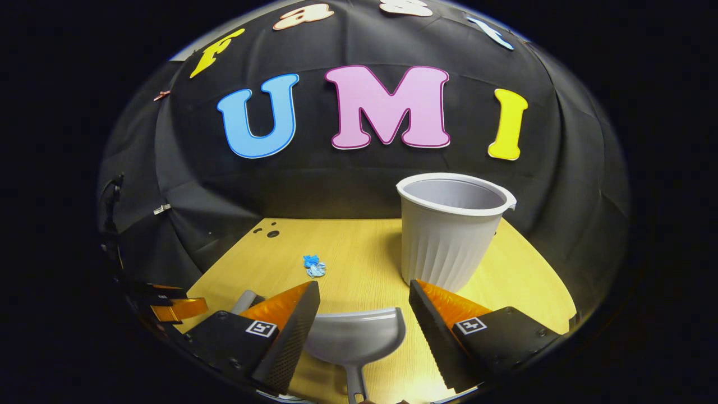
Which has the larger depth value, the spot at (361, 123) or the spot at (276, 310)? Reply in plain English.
The spot at (361, 123) lies farther out.
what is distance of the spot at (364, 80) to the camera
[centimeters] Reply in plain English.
Estimated at 40.6 cm.
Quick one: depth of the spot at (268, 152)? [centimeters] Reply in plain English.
Somewhere near 55.6 cm.
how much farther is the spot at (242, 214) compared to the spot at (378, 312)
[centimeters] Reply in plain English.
Something like 42.9 cm.
